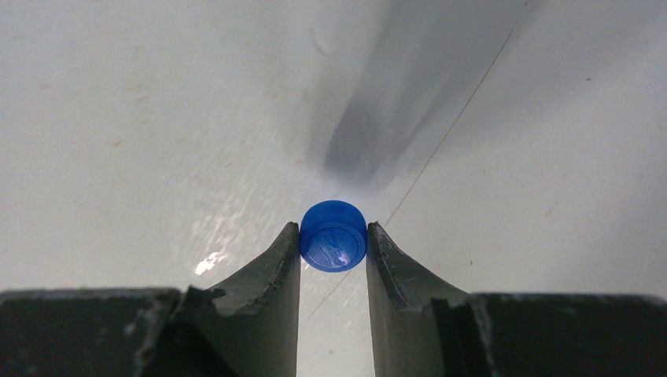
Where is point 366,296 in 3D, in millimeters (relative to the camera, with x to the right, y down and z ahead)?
(18, 65, 204)

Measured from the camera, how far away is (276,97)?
0.145 m

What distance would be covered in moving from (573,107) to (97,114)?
209 millimetres

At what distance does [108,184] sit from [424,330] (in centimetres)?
18.2

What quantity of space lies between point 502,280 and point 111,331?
0.659 ft

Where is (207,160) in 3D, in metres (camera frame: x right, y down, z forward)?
(-0.062, -0.014, 0.162)

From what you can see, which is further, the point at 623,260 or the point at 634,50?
the point at 623,260

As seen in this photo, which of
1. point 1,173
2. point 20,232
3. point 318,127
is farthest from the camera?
point 20,232

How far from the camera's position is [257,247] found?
0.616 feet

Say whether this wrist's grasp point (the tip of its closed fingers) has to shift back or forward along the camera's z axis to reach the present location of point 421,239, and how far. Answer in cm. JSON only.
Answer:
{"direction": "forward", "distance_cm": 3.0}

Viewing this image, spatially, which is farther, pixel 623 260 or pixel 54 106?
pixel 623 260

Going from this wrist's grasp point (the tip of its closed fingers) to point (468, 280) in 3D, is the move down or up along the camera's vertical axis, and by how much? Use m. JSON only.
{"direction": "down", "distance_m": 0.034}

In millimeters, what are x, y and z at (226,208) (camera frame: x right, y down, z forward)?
(-57, 10, 176)

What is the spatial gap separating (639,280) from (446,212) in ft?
0.397

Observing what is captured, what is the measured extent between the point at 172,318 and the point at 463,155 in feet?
0.468

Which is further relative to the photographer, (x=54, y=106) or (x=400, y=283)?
(x=54, y=106)

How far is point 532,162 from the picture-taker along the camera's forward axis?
154 mm

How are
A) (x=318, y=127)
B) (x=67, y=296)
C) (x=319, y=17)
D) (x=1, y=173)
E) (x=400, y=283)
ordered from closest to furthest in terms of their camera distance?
(x=67, y=296) < (x=400, y=283) < (x=319, y=17) < (x=318, y=127) < (x=1, y=173)

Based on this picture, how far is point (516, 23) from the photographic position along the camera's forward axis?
4.95 inches

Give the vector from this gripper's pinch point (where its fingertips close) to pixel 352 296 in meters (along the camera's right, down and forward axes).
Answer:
(0.011, 0.047, 0.054)

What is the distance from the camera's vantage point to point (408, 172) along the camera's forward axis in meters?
0.160

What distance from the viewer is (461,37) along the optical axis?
12.9 cm

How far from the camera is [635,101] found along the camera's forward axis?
13.8 cm

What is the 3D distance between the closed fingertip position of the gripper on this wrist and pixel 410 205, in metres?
0.043

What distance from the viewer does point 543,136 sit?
147 mm

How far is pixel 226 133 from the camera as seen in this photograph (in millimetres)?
154
